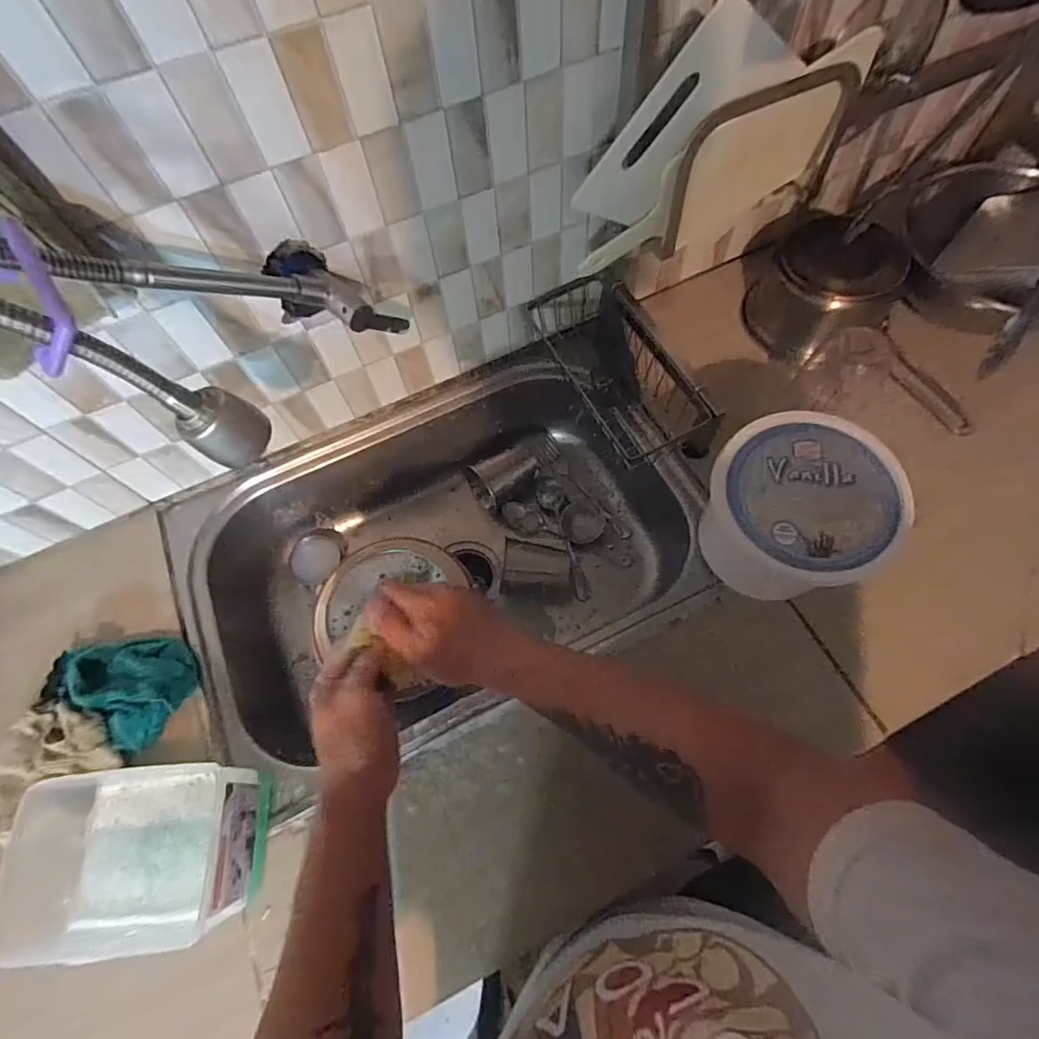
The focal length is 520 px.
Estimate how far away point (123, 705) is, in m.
0.516
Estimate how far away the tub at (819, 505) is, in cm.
52.2
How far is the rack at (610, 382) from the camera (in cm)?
64.0
